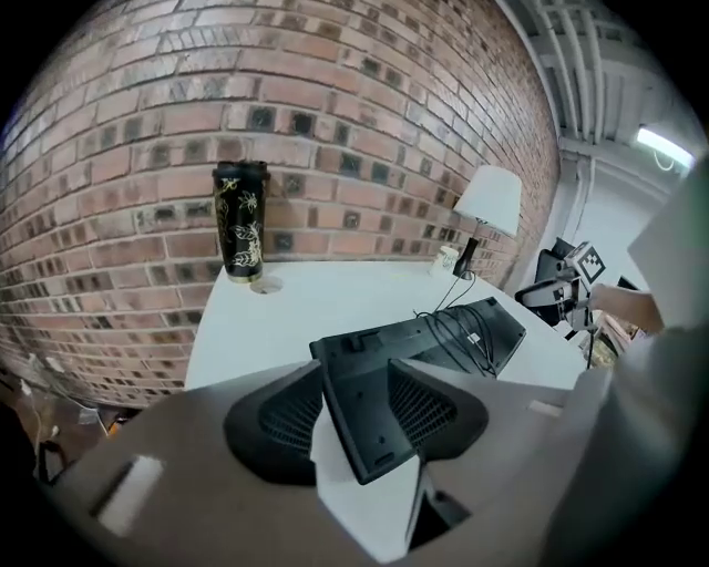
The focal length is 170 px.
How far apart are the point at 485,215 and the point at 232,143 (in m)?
0.604

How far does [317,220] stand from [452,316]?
31.9cm

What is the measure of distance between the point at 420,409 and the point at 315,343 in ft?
0.354

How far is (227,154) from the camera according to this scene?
21.0 centimetres

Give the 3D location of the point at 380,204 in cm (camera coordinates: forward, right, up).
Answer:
(39.4, 6.7, 19.2)

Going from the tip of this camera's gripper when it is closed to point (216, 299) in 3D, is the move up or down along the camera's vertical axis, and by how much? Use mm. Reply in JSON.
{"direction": "up", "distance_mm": 25}

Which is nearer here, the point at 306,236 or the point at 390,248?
the point at 306,236

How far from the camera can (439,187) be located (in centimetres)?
44.4

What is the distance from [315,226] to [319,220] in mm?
16

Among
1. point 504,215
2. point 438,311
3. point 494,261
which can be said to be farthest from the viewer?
point 494,261

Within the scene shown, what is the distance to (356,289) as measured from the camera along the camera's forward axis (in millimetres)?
320

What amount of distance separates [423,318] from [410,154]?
0.402 meters

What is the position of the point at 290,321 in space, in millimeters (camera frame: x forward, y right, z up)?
(215, -85, -55)

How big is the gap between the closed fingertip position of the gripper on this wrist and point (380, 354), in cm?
5.1

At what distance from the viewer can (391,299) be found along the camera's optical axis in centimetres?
31.5

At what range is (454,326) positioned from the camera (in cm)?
21.9

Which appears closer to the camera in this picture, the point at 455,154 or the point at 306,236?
the point at 306,236

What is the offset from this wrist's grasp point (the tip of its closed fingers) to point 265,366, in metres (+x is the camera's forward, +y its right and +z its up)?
(0.042, -0.100, -0.036)

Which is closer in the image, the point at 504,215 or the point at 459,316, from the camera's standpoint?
the point at 459,316

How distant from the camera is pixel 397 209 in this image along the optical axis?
0.423 m

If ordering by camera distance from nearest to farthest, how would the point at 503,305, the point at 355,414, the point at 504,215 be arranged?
the point at 355,414
the point at 504,215
the point at 503,305

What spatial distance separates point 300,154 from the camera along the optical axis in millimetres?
267

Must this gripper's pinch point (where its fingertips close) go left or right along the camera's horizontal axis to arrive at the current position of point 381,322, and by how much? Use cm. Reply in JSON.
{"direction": "right", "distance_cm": 3.5}

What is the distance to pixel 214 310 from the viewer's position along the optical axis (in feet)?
0.634

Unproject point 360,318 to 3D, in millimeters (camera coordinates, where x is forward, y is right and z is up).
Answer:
(251, 10, -57)

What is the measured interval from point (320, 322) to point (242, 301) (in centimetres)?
12.4

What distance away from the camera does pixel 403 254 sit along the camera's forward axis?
0.518 meters
